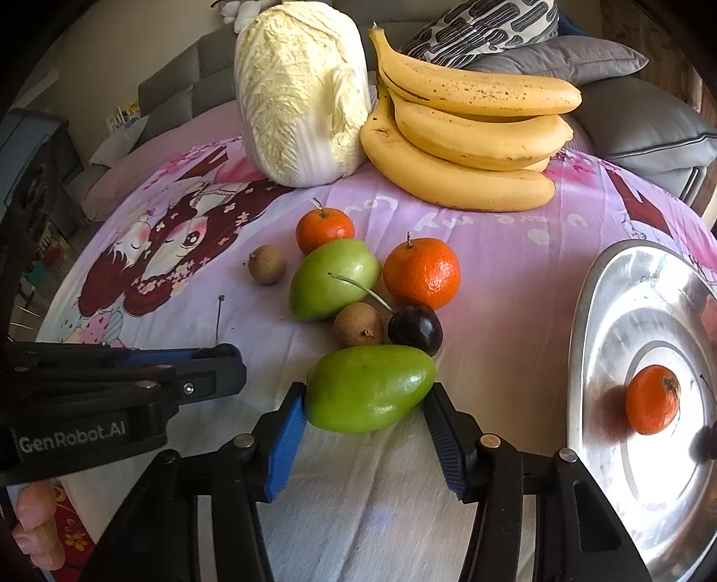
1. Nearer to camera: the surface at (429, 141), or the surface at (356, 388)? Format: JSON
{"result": "surface at (356, 388)"}
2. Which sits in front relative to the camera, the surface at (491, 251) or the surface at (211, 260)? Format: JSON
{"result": "surface at (491, 251)"}
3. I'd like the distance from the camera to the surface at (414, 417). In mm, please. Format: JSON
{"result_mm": 119}
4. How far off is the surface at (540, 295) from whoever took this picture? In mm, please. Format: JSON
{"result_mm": 140}
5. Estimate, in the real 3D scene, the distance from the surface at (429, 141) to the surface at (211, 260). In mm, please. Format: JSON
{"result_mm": 195}
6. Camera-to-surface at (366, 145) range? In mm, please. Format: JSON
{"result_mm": 188}
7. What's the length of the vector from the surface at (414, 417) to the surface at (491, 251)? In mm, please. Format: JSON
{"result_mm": 115}
